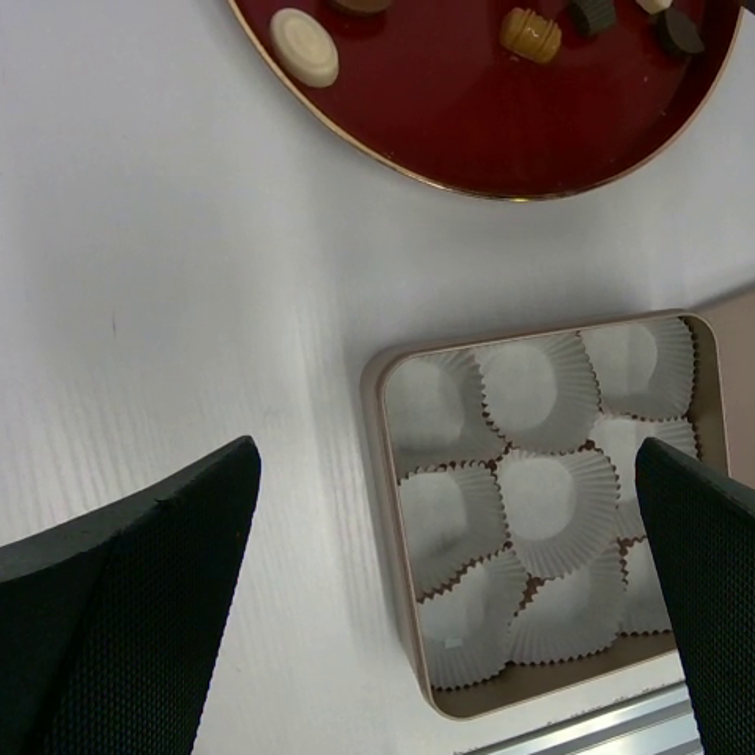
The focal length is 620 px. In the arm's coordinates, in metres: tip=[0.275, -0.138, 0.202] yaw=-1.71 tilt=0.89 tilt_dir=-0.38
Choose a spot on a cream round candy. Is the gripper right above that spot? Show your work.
Cream round candy: pixel (307, 51)
Spot straight below the gripper: (351, 408)
Offset right in the image ≈ -0.023 m
Offset up in the image ≈ 0.173 m
Image right, in the arm's axes = (cos(yaw), sin(yaw)) = (cos(-1.71), sin(-1.71)) = (-0.139, -0.990)
Image up, in the arm's axes = (-sin(yaw), cos(yaw)) = (0.990, -0.139)
Move = offset right * image right + offset up * image up = -0.023 * (-0.139, -0.990) + 0.173 * (0.990, -0.139) = (0.174, -0.001) m
Target = tip + move = (0.275, -0.138) + (0.174, -0.001) = (0.449, -0.139) m
Length of the move = sqrt(0.174^2 + (-0.001)^2) = 0.174 m
Lined up (within 0.02 m)? 0.174 >= 0.02, so no
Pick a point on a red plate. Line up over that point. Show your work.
Red plate: pixel (471, 118)
Spot straight below the gripper: (351, 408)
Offset right in the image ≈ 0.063 m
Offset up in the image ≈ 0.155 m
Image right, in the arm's axes = (cos(yaw), sin(yaw)) = (cos(-1.71), sin(-1.71)) = (-0.139, -0.990)
Image up, in the arm's axes = (-sin(yaw), cos(yaw)) = (0.990, -0.139)
Move = offset right * image right + offset up * image up = 0.063 * (-0.139, -0.990) + 0.155 * (0.990, -0.139) = (0.145, -0.084) m
Target = tip + move = (0.275, -0.138) + (0.145, -0.084) = (0.420, -0.222) m
Length of the move = sqrt(0.145^2 + (-0.084)^2) = 0.168 m
Lined up already (within 0.02 m)? 0.168 >= 0.02, so no
